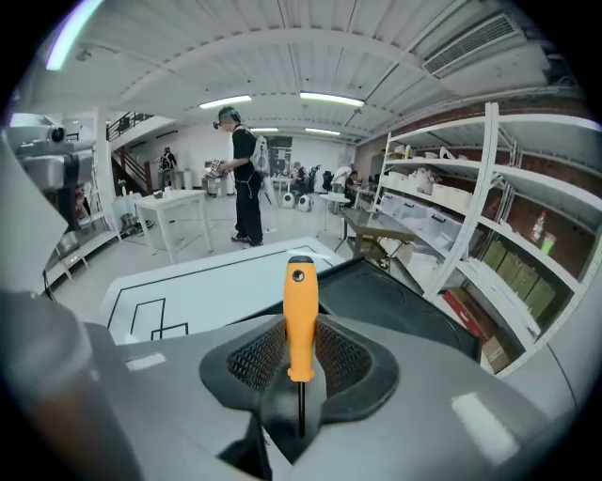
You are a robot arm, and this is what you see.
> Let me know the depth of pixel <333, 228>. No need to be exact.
approx. 2.8 m
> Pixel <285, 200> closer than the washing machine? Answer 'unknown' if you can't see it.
unknown
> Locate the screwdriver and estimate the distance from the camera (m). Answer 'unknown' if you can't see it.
<301, 320>, 0.1 m
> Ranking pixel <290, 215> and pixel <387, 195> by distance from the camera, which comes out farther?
pixel <290, 215>
